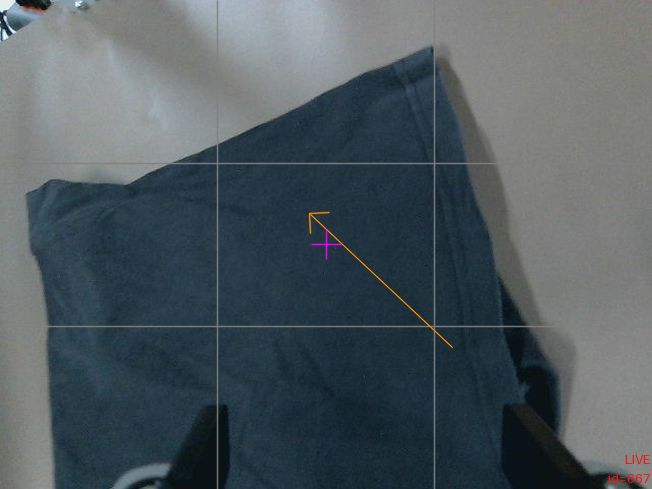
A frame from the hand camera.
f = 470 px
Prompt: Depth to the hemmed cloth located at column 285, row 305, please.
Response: 0.272 metres

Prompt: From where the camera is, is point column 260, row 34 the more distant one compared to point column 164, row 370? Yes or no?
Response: Yes

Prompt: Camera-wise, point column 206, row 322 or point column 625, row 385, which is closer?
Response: Point column 625, row 385

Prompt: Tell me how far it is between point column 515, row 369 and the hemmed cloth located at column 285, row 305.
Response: 0.126 metres

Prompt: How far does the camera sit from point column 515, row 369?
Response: 0.220 metres

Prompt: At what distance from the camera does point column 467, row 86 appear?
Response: 0.271 metres

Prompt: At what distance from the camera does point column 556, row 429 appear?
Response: 0.204 metres

